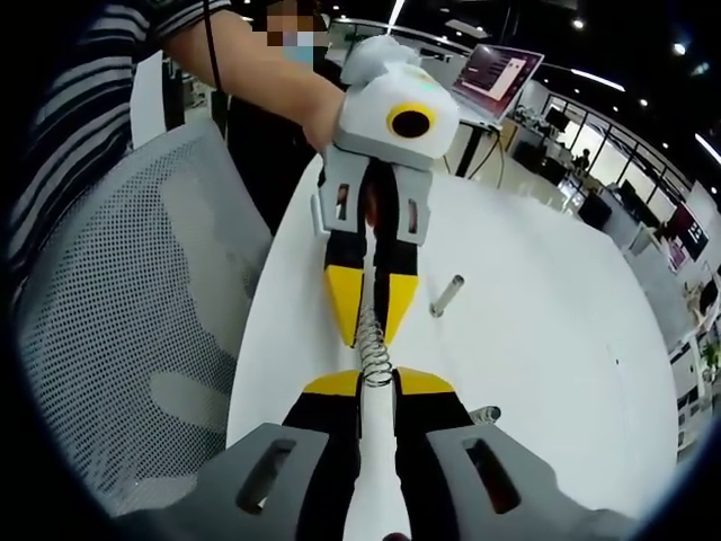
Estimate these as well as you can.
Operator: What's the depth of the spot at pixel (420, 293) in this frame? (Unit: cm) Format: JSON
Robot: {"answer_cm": 26.8}
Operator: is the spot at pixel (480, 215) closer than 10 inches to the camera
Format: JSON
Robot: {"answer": false}
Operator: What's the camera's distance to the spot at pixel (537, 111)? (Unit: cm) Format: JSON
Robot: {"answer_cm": 338.8}
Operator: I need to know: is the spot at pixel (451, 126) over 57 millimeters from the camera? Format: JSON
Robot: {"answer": true}
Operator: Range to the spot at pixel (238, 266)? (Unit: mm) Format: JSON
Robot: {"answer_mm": 232}
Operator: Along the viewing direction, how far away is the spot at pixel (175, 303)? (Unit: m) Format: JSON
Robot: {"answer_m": 0.149}
